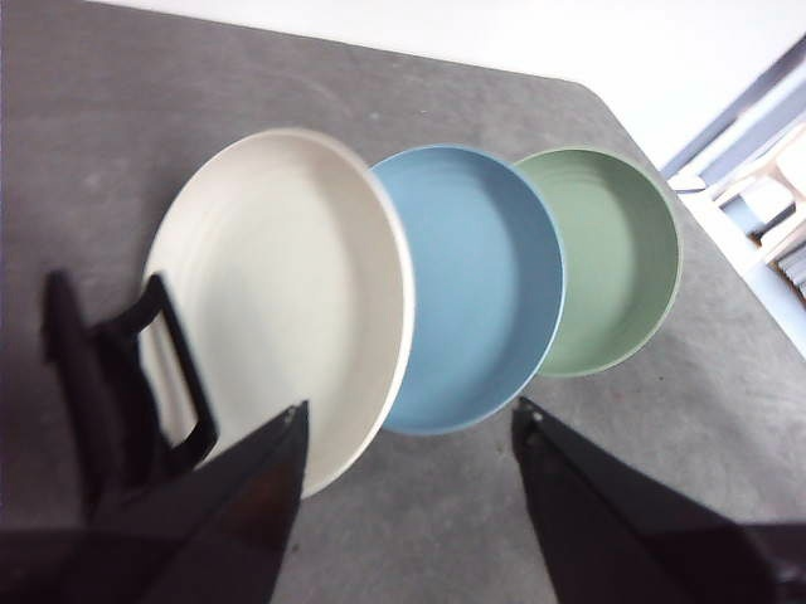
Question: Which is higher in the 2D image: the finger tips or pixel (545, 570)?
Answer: the finger tips

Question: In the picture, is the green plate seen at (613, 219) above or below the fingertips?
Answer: above

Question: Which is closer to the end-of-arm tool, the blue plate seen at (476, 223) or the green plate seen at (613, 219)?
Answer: blue plate

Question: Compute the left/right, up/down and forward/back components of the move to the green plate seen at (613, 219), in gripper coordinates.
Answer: right by 0.171 m / down by 0.032 m / forward by 0.368 m

